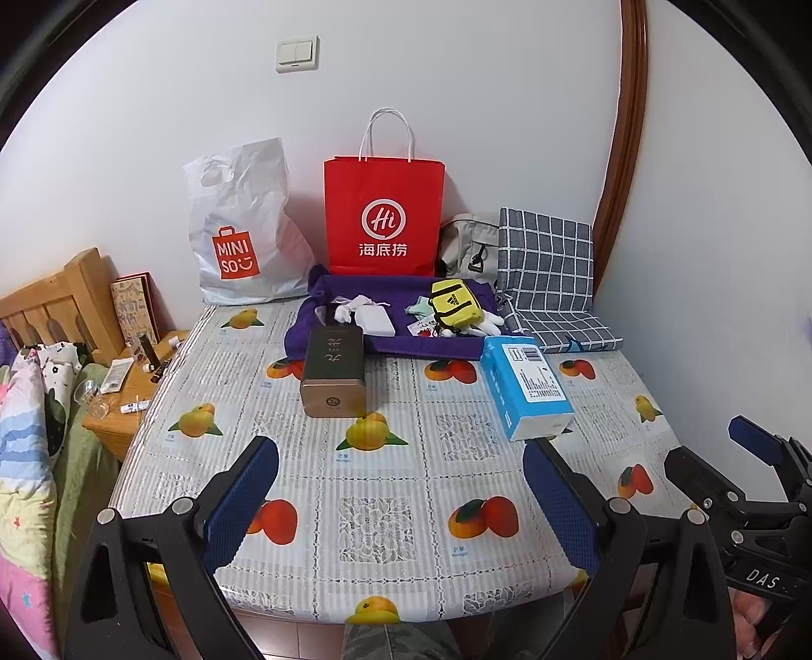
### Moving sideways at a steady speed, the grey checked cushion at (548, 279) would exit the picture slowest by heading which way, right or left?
left

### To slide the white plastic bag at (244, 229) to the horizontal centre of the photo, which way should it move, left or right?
right

